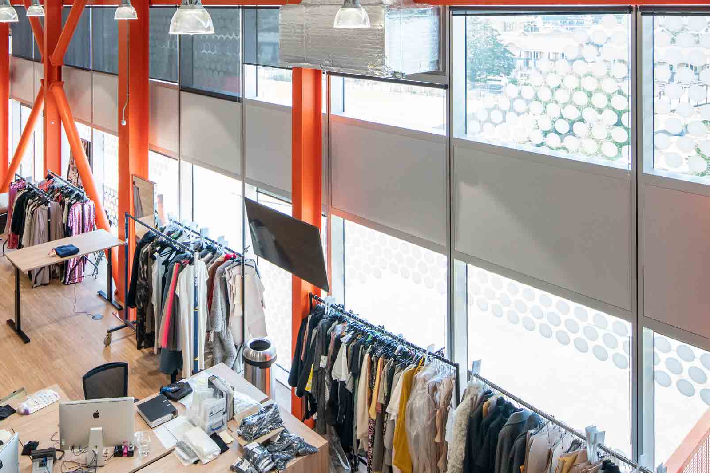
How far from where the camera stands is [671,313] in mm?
4152

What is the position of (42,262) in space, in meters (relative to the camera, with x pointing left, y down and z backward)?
(3.73, 0.31, -7.87)

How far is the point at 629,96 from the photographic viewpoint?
4265mm

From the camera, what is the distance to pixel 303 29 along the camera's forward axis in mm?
5316

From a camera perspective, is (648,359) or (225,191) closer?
(648,359)

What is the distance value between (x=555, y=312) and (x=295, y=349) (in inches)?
90.4

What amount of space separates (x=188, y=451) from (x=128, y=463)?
1.35 feet

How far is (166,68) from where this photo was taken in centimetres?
831

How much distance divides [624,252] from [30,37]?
11.6m

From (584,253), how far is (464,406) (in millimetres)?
1242

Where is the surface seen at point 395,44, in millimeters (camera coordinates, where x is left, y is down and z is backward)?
(-252, -1288, -4777)

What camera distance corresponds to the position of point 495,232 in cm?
496

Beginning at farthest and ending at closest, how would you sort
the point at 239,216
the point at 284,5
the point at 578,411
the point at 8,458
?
the point at 239,216 → the point at 284,5 → the point at 578,411 → the point at 8,458

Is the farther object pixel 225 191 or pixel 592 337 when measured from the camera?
pixel 225 191

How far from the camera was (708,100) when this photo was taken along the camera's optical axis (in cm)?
398

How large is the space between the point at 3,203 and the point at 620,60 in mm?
12752

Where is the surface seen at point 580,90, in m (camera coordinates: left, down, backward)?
(-1.35, -0.89, -4.50)

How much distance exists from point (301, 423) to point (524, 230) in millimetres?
2196

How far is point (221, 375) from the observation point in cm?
581

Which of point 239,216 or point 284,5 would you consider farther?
point 239,216

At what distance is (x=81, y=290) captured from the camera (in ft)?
31.7

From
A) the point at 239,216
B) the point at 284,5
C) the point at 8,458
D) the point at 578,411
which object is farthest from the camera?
the point at 239,216

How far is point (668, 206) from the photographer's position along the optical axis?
410 cm
